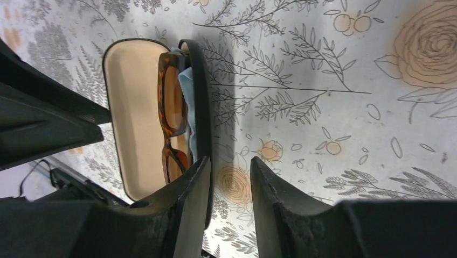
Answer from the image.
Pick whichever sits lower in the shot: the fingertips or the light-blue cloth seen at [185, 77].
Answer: The fingertips.
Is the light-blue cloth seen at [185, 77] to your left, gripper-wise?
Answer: Yes.
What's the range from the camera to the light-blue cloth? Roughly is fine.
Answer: Approximately 0.16 m.
